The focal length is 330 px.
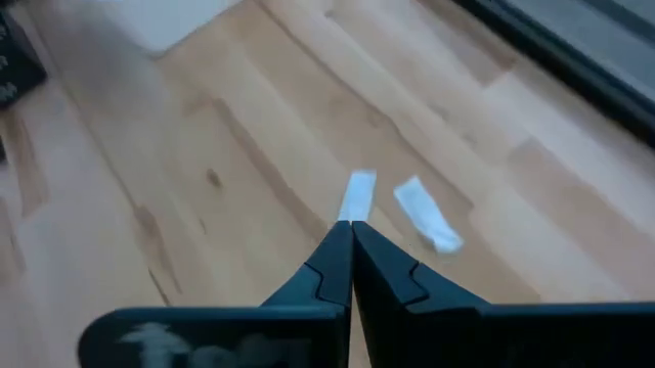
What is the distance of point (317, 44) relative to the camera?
320mm

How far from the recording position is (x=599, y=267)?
0.738 feet

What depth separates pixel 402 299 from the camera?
0.061 metres

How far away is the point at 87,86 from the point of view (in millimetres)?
342

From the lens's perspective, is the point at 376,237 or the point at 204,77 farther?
the point at 204,77

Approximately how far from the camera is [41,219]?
11.68 inches

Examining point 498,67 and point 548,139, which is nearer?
point 548,139

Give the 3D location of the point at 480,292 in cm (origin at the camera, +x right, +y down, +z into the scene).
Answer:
(10.7, 7.6, 23.0)

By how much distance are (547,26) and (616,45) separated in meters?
0.053

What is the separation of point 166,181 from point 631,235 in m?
0.360

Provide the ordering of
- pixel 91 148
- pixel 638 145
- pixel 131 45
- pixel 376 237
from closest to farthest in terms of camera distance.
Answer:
1. pixel 376 237
2. pixel 638 145
3. pixel 91 148
4. pixel 131 45

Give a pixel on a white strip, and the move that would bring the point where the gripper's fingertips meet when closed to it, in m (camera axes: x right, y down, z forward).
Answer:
[357, 194], offset (0.014, -0.009, 0.156)

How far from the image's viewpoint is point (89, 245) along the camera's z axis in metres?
0.281

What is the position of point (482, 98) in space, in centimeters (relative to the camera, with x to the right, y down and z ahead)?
(13.0, -7.1, 27.8)

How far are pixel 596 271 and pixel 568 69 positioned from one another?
0.156 m

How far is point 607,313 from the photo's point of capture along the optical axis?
3.6 cm

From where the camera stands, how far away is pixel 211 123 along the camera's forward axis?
0.306 meters

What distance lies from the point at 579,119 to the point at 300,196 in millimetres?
230
